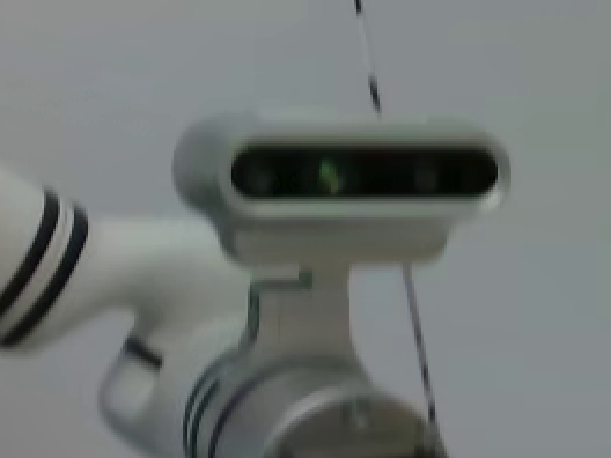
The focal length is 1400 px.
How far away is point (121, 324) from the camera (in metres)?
0.823

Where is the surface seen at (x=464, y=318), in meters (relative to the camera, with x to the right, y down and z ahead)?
(0.095, 0.054, 0.845)

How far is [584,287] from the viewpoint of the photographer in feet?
2.772

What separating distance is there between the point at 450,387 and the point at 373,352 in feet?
0.166

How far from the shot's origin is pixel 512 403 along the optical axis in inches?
33.42

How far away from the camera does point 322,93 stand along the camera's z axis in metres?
0.832

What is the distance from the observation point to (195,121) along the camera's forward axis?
2.718 feet

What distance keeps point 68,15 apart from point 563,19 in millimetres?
291

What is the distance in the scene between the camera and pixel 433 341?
846 millimetres

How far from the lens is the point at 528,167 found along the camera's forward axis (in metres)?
0.840

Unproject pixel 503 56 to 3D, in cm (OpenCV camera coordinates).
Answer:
(11.9, -10.4, 83.4)

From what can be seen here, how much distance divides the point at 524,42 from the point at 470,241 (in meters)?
0.125

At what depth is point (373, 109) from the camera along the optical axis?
83.3cm

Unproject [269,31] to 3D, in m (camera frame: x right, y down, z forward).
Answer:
(-0.021, -0.117, 0.826)

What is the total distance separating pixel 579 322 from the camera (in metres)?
0.846
